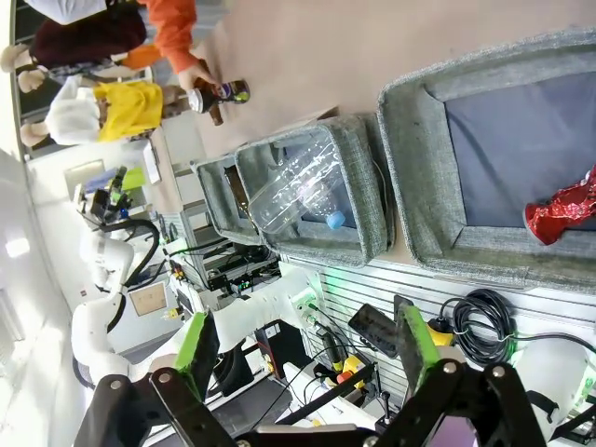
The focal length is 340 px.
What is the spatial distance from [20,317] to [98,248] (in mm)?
3103

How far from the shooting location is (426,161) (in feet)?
1.33

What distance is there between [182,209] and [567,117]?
2247 millimetres

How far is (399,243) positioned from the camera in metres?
0.52

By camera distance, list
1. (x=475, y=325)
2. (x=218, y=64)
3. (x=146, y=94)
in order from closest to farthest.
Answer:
(x=475, y=325), (x=218, y=64), (x=146, y=94)

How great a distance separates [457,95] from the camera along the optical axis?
1.135ft

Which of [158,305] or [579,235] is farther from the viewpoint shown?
[158,305]

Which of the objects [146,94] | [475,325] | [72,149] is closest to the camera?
[475,325]

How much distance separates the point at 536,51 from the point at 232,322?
91.0 cm

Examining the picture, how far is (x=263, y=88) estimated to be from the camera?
685mm

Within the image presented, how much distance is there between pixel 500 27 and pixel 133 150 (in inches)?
250.16

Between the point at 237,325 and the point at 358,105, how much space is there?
685 millimetres

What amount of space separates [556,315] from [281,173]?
1.895 feet

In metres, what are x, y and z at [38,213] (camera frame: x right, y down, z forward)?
(-4.541, -0.276, 4.653)

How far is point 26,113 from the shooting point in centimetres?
427.2

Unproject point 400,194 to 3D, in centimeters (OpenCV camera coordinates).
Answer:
(12.1, -4.2, 38.2)

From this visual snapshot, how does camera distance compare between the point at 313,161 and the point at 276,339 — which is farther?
the point at 276,339

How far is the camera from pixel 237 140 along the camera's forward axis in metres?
0.87

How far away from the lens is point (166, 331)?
17.137ft

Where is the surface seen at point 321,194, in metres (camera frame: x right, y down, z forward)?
(0.042, -0.062, 0.587)

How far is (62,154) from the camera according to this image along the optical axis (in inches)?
193.01

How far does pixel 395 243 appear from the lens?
526 mm

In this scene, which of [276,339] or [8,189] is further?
[8,189]
